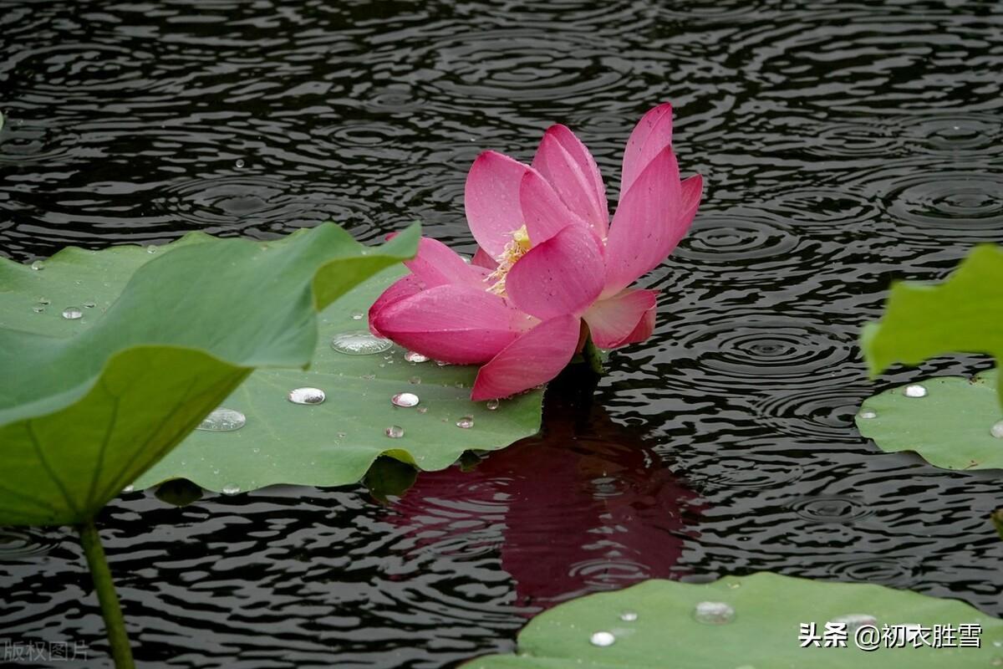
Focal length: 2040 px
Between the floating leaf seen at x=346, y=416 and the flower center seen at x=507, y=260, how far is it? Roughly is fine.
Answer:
135 mm.
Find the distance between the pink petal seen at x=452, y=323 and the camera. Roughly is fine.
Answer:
1176 mm.
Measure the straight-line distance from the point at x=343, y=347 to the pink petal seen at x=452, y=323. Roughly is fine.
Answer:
90 mm.
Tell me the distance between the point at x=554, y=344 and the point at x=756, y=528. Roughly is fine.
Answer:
161 mm.
